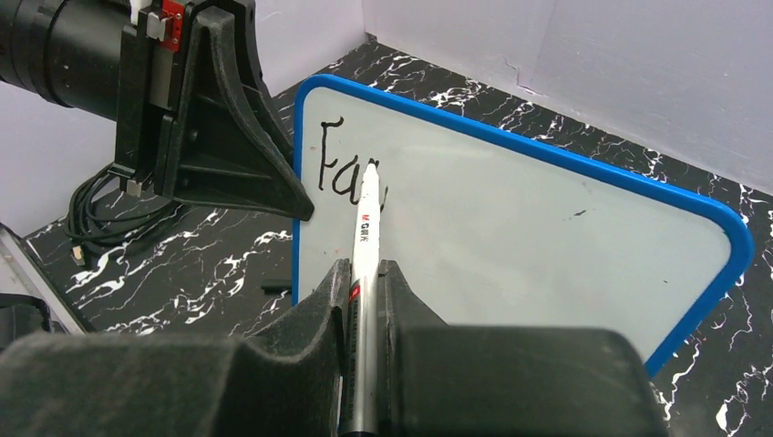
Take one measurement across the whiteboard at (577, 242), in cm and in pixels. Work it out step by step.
Physical span ≈ 21.0 cm
Edge pixels: (306, 187), (740, 275)
Apparent span = sqrt((740 - 306)^2 + (275 - 187)^2) = 443 px
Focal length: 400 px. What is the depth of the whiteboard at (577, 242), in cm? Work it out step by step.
Depth = focal length * physical span / apparent span = 400 * 21.0 / 443 = 19.0 cm
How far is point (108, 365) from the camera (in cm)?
3.2
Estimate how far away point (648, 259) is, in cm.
16.0
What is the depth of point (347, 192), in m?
0.231
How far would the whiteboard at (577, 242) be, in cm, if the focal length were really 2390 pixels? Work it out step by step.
Depth = focal length * physical span / apparent span = 2390 * 21.0 / 443 = 113.3 cm
